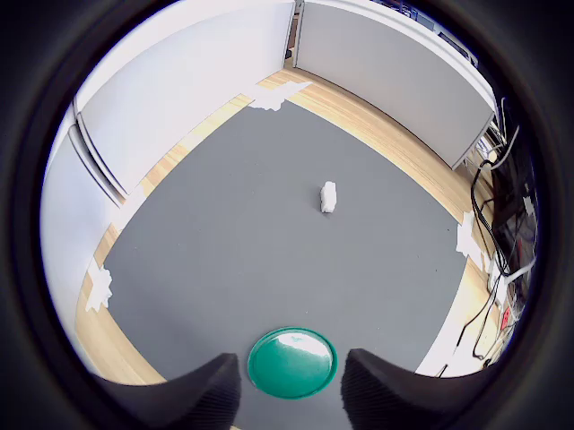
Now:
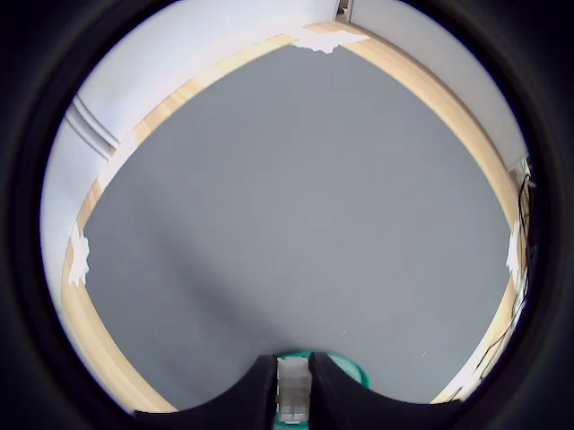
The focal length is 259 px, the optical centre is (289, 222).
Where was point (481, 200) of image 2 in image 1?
[411, 203]
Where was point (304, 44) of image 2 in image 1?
[258, 104]
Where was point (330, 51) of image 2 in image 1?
[278, 108]
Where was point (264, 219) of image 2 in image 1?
[245, 242]
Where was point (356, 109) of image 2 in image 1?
[298, 159]
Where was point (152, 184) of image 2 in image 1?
[163, 226]
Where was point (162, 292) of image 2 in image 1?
[181, 298]
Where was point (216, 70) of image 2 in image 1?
[195, 135]
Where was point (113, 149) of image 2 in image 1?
[123, 199]
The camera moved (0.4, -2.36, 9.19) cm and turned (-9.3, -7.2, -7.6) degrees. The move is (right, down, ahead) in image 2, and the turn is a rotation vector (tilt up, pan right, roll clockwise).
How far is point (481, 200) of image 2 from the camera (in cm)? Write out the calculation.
Match in image 1: (411, 203)
Lens distortion: too large to triangulate
Depth by eye ≈ 16.6 cm
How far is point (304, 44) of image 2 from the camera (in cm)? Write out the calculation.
Match in image 1: (258, 104)
Lens distortion: too large to triangulate
Depth by eye ≈ 20.6 cm
